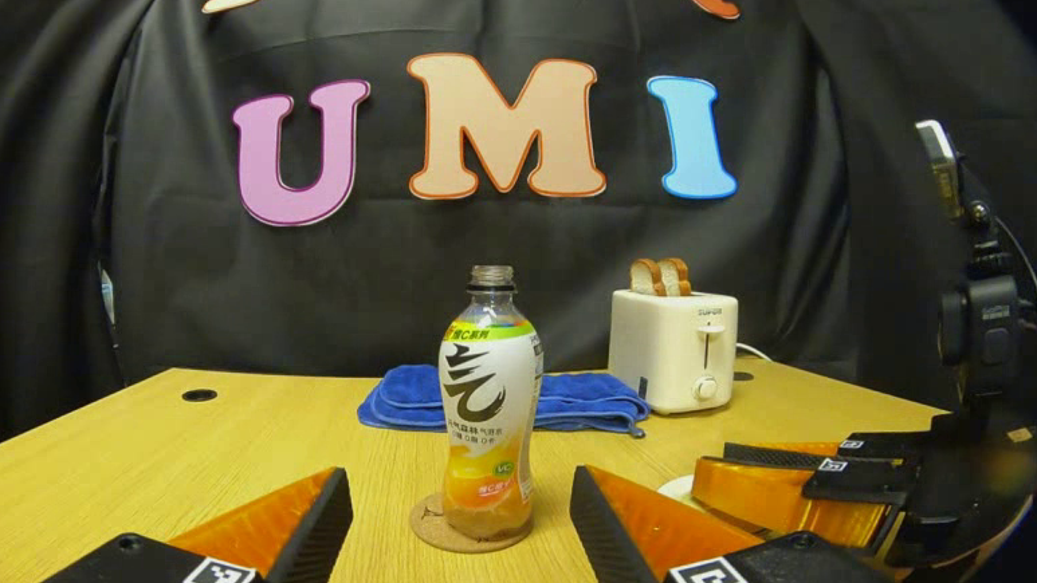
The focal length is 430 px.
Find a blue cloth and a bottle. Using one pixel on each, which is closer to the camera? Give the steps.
Blue cloth: pixel (588, 402), depth ≈ 47.3 cm
Bottle: pixel (493, 349), depth ≈ 22.5 cm
Compare the depths: 22.5 < 47.3
Closer to the camera: bottle
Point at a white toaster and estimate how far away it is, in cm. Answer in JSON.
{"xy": [671, 331], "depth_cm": 46.2}
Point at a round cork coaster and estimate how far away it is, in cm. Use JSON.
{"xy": [427, 519], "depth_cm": 27.2}
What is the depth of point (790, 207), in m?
0.677
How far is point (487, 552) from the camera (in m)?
0.236
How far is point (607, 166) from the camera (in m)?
0.738
